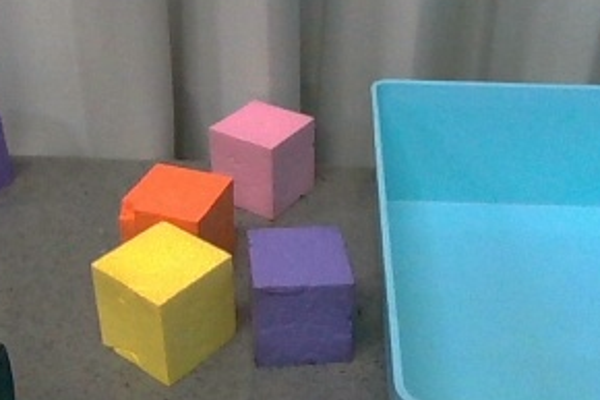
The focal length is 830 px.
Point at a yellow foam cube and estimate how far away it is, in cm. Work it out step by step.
Location: (164, 287)
Edge pixels: (132, 241), (203, 360)
Size in the image = √((203 − 132)² + (360 − 241)²) = 139 px
Physical size ≈ 8.2 cm
Depth = focal length × physical size ÷ size in the image = 830 × 8.2 ÷ 139 = 49.0 cm
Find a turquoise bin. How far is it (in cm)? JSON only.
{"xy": [582, 235], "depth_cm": 60.8}
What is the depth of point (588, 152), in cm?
62.3
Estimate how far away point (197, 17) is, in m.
0.684
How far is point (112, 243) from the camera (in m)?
0.607
